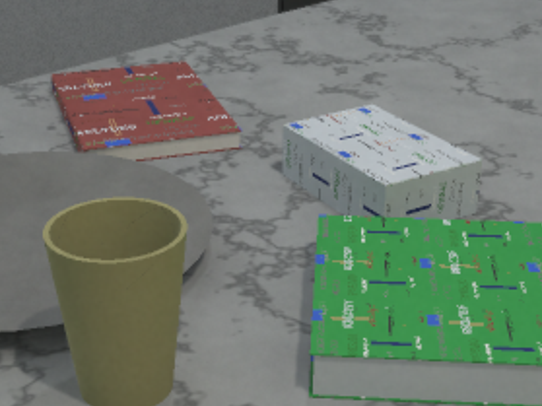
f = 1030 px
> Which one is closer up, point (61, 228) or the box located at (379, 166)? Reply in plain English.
It's point (61, 228).
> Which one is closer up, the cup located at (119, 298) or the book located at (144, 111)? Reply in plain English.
It's the cup.
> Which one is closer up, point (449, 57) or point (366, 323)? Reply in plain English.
It's point (366, 323).
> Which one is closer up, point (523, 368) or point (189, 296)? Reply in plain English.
It's point (523, 368).
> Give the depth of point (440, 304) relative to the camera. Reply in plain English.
It's roughly 58.7 cm from the lens.
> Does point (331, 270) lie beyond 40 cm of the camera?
yes
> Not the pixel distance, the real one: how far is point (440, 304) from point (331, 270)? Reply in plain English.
The distance is about 7.1 cm.
